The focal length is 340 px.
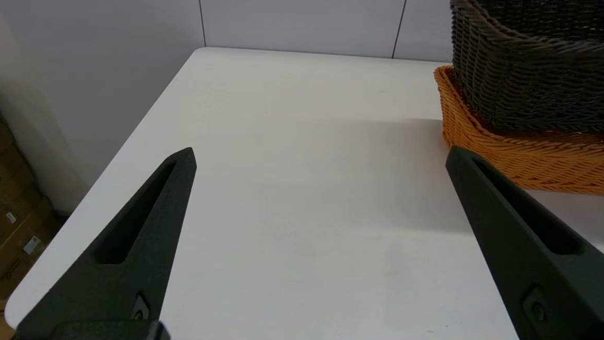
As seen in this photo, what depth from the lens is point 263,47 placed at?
2.291 feet

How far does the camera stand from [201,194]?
14.86 inches

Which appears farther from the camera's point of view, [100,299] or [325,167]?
[325,167]

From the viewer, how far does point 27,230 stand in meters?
1.030

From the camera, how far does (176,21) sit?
26.13 inches

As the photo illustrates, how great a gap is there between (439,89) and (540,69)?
149 millimetres

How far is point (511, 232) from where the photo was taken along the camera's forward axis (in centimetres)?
8.6

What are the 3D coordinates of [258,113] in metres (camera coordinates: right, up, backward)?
(-0.067, 0.086, -0.513)

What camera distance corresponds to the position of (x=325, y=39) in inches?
26.94

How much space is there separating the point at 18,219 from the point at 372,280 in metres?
1.144

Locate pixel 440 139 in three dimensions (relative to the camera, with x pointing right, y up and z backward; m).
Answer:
(0.205, 0.046, -0.497)

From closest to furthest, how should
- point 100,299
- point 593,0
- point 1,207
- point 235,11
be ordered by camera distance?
point 100,299
point 593,0
point 235,11
point 1,207

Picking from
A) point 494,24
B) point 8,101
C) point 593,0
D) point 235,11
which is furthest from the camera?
point 8,101

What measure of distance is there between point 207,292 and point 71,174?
37.06 inches

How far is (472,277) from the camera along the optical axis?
1.054ft

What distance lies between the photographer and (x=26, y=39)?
0.702 metres

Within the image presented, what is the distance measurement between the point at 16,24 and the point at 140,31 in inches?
10.02

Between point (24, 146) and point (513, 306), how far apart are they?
3.926ft

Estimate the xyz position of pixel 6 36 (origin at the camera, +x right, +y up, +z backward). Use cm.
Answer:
(-63.2, 28.6, -71.1)

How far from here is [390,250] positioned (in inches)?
13.29

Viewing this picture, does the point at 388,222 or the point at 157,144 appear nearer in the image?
the point at 388,222

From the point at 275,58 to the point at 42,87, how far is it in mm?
569

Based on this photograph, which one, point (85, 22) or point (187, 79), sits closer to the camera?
point (187, 79)
